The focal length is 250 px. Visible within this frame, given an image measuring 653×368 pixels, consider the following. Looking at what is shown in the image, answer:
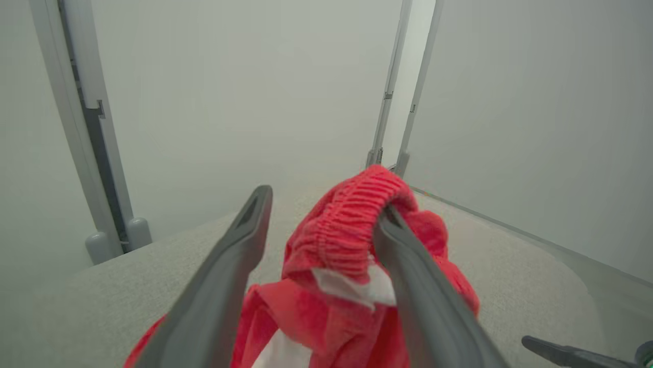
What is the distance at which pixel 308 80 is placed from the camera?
2.439 feet

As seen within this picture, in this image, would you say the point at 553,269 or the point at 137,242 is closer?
the point at 553,269

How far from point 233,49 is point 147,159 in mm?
303

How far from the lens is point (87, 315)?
8.96 inches

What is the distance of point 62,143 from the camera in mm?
403

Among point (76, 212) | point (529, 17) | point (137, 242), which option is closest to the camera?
point (76, 212)

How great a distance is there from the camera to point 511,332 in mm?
269

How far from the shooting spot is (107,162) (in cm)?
46.6

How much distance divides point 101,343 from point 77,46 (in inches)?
17.64

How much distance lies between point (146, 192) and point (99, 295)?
0.339 meters

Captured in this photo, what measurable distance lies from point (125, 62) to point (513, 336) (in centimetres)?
70.0

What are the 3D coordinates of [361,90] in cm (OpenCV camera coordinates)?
(13.5, -32.4, 93.6)

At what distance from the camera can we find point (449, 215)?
0.468 meters

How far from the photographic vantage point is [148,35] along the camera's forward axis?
44.3 cm

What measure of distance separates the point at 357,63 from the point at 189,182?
65.2 centimetres

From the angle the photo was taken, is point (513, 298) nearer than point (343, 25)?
Yes

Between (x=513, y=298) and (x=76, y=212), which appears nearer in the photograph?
(x=513, y=298)

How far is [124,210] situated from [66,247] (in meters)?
0.114

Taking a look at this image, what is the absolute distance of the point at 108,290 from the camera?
0.846 feet

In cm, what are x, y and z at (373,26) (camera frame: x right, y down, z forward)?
(16.1, -51.2, 84.6)

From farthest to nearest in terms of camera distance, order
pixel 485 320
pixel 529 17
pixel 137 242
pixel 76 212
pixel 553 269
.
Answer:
1. pixel 529 17
2. pixel 137 242
3. pixel 76 212
4. pixel 553 269
5. pixel 485 320

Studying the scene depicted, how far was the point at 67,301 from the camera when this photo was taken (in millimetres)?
238

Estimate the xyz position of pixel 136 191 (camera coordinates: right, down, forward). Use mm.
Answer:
(-399, 30, 521)
